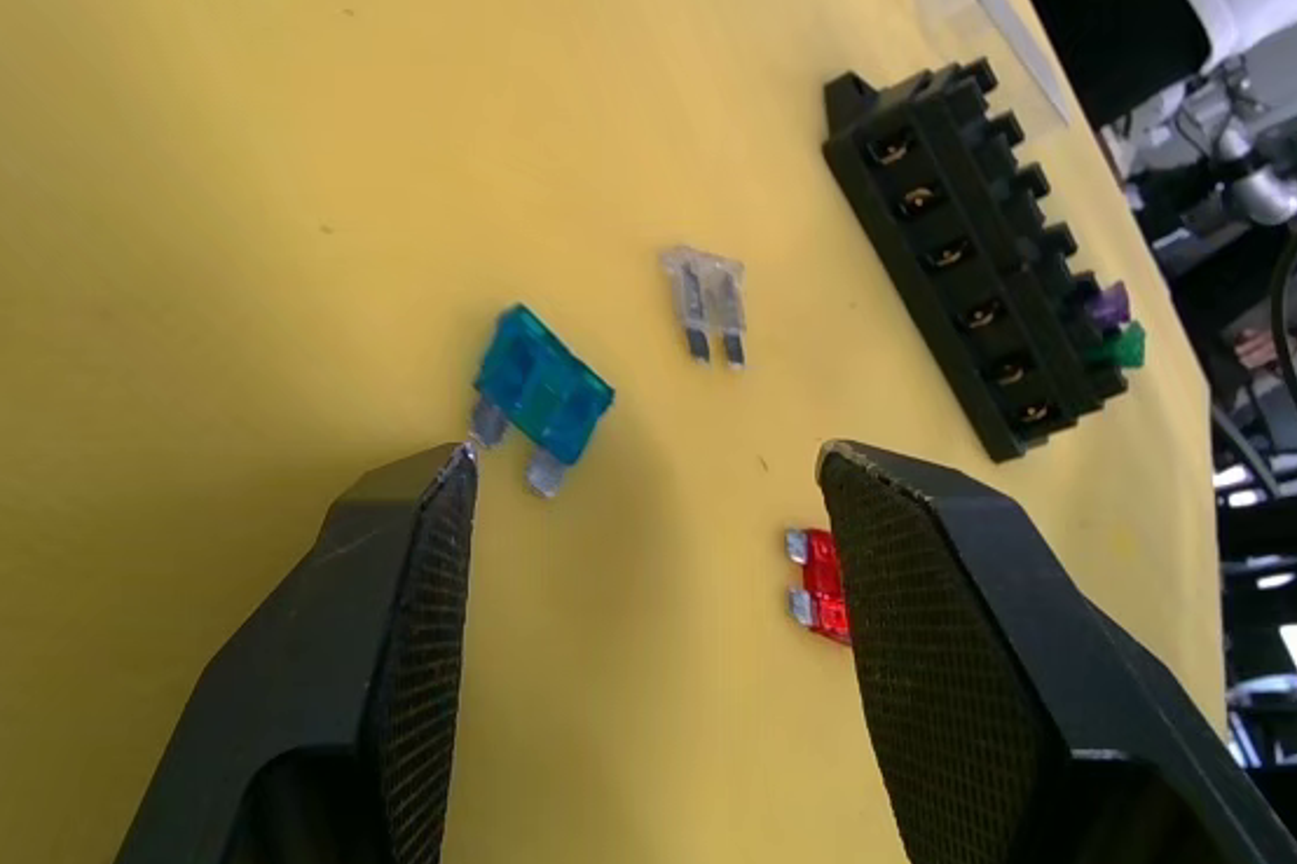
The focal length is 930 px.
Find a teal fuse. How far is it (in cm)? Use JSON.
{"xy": [537, 389], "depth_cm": 11.4}
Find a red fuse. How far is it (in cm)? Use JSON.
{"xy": [818, 602], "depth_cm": 14.4}
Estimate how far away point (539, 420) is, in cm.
11.4
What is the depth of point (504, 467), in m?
0.111
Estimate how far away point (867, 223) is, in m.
0.218
